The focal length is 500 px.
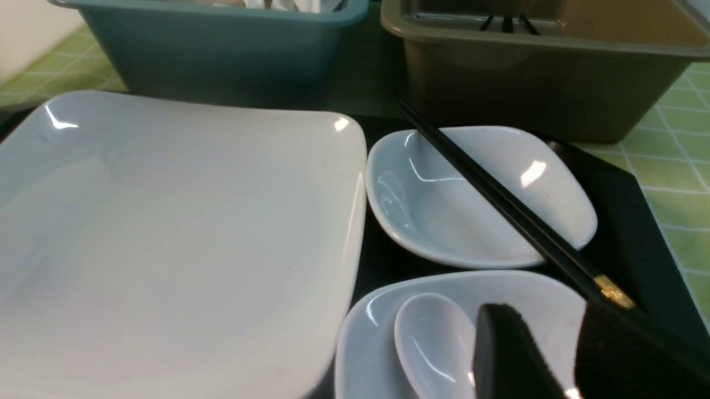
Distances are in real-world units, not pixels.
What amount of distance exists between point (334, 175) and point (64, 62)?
30.4 cm

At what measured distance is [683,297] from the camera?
28.0 cm

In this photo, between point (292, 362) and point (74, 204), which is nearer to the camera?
point (292, 362)

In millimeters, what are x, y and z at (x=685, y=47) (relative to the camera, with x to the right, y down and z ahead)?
(212, -107, 333)

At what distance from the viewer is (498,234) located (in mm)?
317

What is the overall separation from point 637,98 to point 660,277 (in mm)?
145

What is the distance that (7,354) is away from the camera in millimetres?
243

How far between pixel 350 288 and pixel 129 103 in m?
0.239

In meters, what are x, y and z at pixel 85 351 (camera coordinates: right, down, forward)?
(-0.137, 0.070, 0.247)

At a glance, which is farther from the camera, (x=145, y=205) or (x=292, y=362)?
(x=145, y=205)

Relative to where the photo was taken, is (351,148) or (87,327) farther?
(351,148)

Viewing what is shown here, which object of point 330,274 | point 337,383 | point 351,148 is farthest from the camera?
point 351,148

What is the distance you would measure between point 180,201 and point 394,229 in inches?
5.57

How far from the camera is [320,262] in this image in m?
0.292

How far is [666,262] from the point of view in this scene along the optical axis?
11.69 inches

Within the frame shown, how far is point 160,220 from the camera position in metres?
0.316

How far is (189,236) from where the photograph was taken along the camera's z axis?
306mm

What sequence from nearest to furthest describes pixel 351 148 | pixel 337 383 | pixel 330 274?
pixel 337 383 → pixel 330 274 → pixel 351 148

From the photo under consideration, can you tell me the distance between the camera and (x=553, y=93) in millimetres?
362

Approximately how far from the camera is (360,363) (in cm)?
23.4

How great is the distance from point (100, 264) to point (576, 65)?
0.323 metres

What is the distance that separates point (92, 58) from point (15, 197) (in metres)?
0.201

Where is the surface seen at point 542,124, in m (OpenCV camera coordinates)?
(0.136, -0.065, 0.389)
